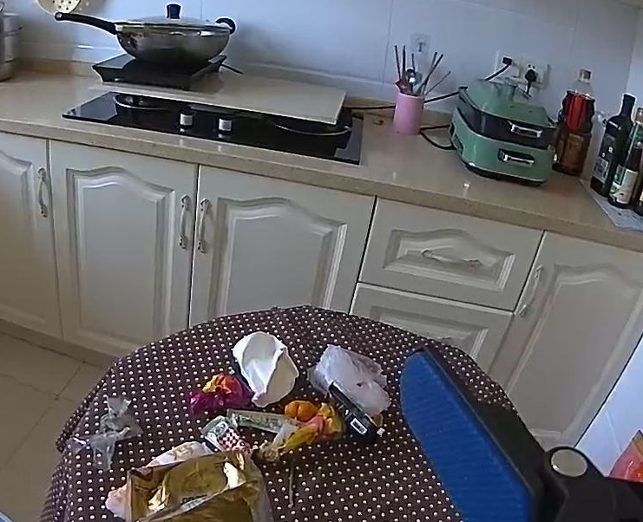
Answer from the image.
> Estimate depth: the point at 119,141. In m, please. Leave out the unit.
1.14
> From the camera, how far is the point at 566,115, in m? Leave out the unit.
1.32
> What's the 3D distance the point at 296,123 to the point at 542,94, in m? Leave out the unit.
0.82
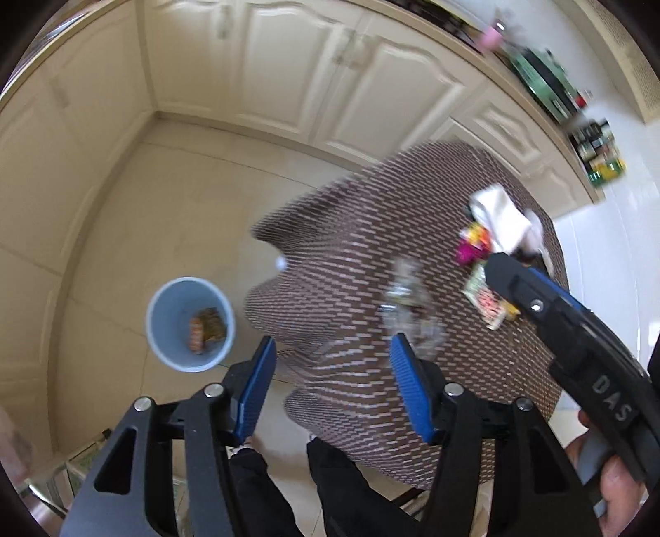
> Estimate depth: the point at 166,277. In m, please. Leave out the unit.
0.77
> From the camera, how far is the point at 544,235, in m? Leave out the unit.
0.39
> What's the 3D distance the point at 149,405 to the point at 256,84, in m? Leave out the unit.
0.98
